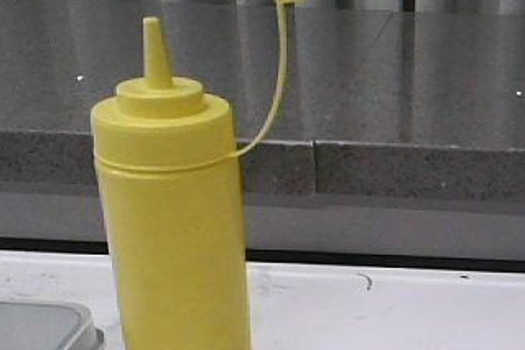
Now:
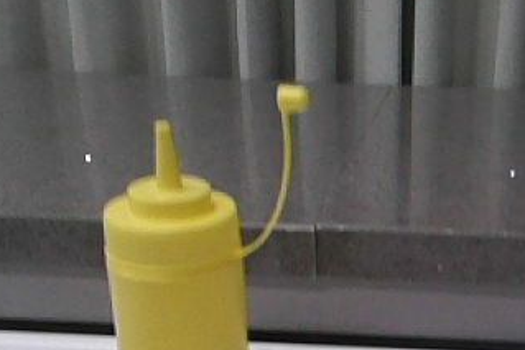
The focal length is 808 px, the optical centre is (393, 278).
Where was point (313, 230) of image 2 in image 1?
[312, 146]
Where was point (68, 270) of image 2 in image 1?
[60, 187]
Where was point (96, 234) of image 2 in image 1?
[87, 148]
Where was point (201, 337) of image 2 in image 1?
[195, 235]
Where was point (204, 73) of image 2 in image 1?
[200, 1]
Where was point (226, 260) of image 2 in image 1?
[220, 160]
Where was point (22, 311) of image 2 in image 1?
[15, 230]
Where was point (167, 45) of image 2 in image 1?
out of view
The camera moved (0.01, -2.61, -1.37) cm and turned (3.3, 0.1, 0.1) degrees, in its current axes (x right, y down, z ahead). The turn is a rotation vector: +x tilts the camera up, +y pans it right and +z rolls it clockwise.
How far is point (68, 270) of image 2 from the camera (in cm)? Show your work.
Same point in image 1: (60, 187)
Lens distortion: small
Corrected for the turn = (60, 187) rotated by (-3.3, -0.1, -0.1) degrees = (60, 234)
Parallax in y = 234 - 270 = -36 px
Pixels from centre = 234 - 278 = -44 px
Depth = (focal length * move down - pixels from centre * move ahead) / parallax = (808 * (-2.61) - (-44) * (-1.37)) / (-36) = (-2108.88 - 60.28) / (-36) = -2169.16 / (-36) = 60.3 cm
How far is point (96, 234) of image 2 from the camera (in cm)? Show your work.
Same point in image 1: (87, 148)
Lens distortion: small
Corrected for the turn = (87, 148) rotated by (-3.3, -0.1, -0.1) degrees = (88, 196)
Parallax in y = 196 - 234 = -38 px
Pixels from centre = 196 - 278 = -82 px
Depth = (focal length * move down - pixels from centre * move ahead) / parallax = (808 * (-2.61) - (-82) * (-1.37)) / (-38) = (-2108.88 - 112.34) / (-38) = -2221.22 / (-38) = 58.5 cm
